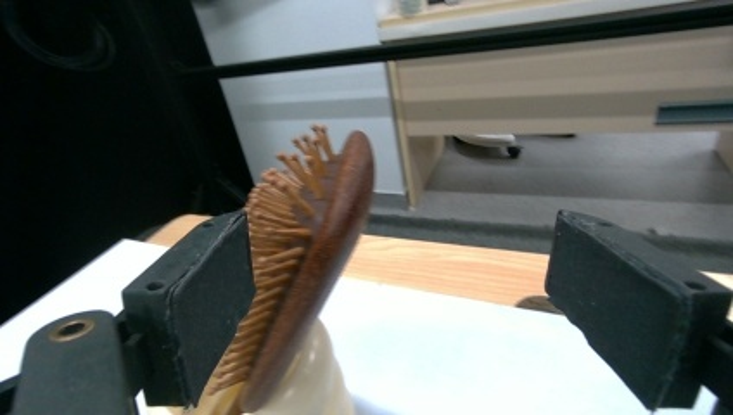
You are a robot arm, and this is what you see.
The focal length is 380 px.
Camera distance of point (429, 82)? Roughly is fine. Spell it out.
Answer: One thousand two hundred eighty-one millimetres.
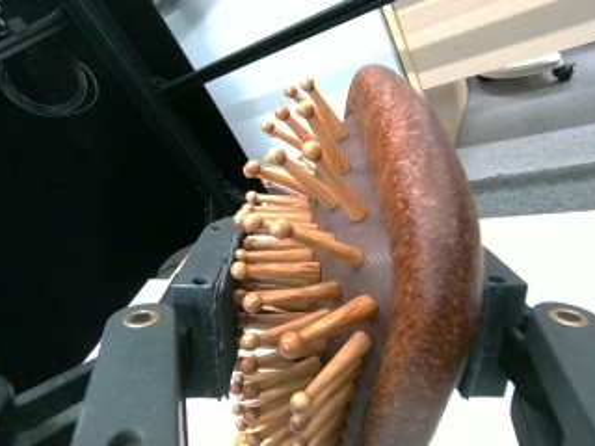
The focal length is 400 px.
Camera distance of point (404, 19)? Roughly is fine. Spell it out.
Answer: One thousand one hundred fifty-six millimetres.
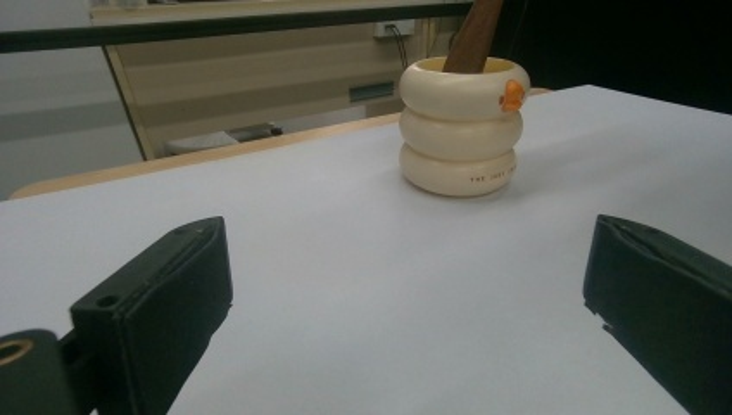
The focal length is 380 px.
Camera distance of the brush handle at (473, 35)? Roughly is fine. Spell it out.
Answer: Two hundred eighty-two millimetres.
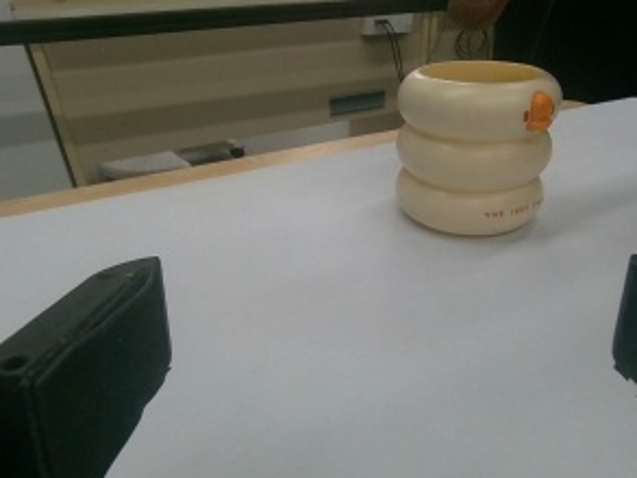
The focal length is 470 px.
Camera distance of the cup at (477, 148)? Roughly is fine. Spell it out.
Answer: Two hundred seventy-eight millimetres.
